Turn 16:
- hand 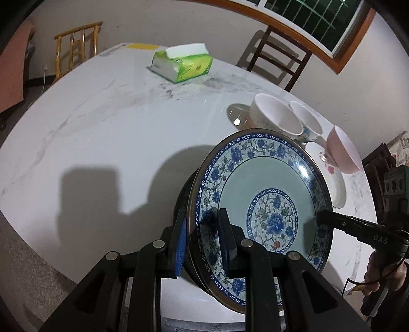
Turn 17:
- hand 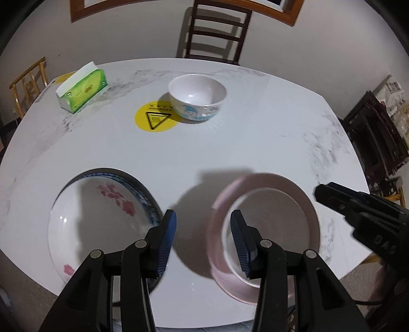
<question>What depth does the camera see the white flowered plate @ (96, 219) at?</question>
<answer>7.2 in</answer>
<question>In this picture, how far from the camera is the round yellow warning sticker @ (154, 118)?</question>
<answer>11.7 in</answer>
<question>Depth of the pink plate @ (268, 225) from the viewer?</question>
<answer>6.8 in</answer>
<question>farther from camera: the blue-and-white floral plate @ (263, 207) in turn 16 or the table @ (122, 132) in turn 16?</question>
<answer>the table</answer>
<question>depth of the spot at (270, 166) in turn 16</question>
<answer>6.6 in</answer>
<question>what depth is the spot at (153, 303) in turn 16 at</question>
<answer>1.6 in</answer>
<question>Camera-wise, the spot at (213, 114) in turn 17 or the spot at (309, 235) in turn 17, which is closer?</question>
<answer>the spot at (309, 235) in turn 17</answer>
